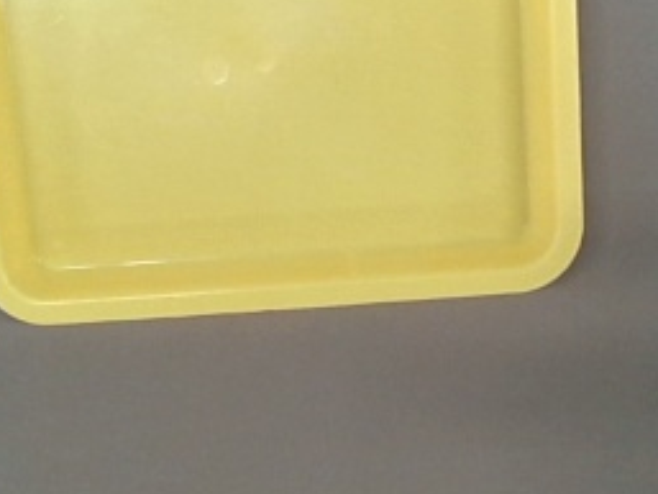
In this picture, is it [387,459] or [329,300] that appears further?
[387,459]

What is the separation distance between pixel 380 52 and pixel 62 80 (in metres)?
0.178

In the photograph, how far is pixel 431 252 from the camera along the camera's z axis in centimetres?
57.1

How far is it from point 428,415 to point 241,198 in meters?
0.170

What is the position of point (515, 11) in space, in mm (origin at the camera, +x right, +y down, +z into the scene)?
(104, -131, 541)

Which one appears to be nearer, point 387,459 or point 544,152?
point 544,152

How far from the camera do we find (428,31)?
544 millimetres

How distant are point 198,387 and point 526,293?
200mm

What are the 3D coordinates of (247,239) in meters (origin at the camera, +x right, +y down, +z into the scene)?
(-0.047, -0.005, 0.571)

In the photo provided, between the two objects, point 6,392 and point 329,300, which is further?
point 6,392

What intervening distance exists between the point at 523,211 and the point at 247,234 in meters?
0.159

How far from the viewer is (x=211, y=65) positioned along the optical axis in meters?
0.549

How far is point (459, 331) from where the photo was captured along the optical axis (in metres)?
0.582

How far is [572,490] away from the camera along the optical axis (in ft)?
1.980

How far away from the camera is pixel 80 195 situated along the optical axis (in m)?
0.566

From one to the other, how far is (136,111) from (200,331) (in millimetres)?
133

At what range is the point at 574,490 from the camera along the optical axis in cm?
60.3

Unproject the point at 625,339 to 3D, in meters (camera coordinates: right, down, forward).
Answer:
(0.174, 0.054, 0.582)

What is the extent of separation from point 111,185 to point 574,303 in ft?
0.903

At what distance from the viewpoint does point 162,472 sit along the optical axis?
23.79 inches

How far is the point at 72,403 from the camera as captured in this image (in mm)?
595
